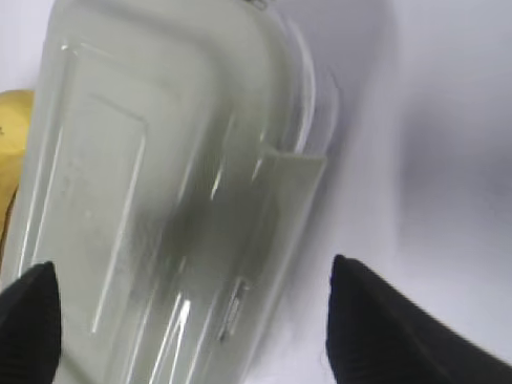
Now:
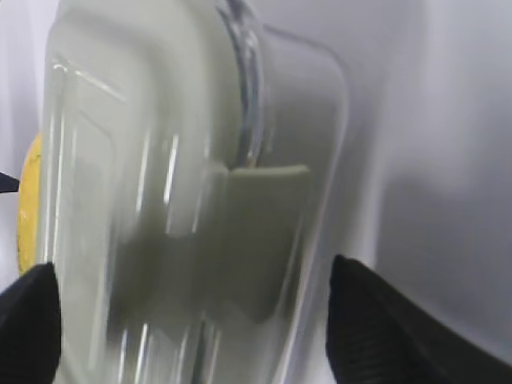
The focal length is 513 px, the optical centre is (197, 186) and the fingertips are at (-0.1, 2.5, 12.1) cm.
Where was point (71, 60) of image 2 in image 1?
[88, 44]
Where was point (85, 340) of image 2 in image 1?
[90, 308]
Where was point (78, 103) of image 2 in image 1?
[91, 86]
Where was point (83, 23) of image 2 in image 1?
[105, 12]
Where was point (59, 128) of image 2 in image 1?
[60, 109]
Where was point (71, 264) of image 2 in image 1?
[69, 238]
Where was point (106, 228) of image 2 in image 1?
[132, 202]
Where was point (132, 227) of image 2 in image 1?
[174, 200]
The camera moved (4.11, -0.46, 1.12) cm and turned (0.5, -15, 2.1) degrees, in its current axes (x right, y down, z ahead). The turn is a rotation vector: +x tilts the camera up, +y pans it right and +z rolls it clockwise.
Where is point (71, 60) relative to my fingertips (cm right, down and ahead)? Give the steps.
Same point in image 1: (88, 44)
Lens distortion: small
Corrected for the turn = (88, 44) rotated by (-0.5, 15, -2.1) degrees = (219, 53)
Shift in x = 219 - 71 = 148 px
Pixels from centre = 219 - 197 = 22 px
Depth = (focal length * move right - pixels from centre * move ahead) / shift = (513 * 4.11 - 22 * 1.12) / 148 = (2108.43 - 24.64) / 148 = 2083.79 / 148 = 14.1 cm
Right of the camera = (x - centre x) * depth / focal length = (71 - 197) * 14.1 / 513 = -3.5 cm
Down from the camera = (y - centre y) * depth / focal length = (60 - 186) * 14.1 / 513 = -3.5 cm
From the fingertips = (right, down, depth) - fingertips = (-3.5, -3.5, 14.1) - (-0.1, 2.5, 12.1) = (-3.4, -6.0, 2.0) cm
Between the fingers? no
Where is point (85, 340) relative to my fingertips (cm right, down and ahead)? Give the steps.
Same point in image 1: (90, 308)
Lens distortion: small
Corrected for the turn = (90, 308) rotated by (-0.5, 15, -2.1) degrees = (230, 312)
Shift in x = 230 - 85 = 145 px
Pixels from centre = 230 - 197 = 33 px
Depth = (focal length * move right - pixels from centre * move ahead) / shift = (513 * 4.11 - 33 * 1.12) / 145 = (2108.43 - 36.96) / 145 = 2071.47 / 145 = 14.3 cm
Right of the camera = (x - centre x) * depth / focal length = (85 - 197) * 14.3 / 513 = -3.1 cm
Down from the camera = (y - centre y) * depth / focal length = (340 - 186) * 14.3 / 513 = 4.3 cm
From the fingertips = (right, down, depth) - fingertips = (-3.1, 4.3, 14.3) - (-0.1, 2.5, 12.1) = (-3.0, 1.8, 2.2) cm
Between the fingers? no
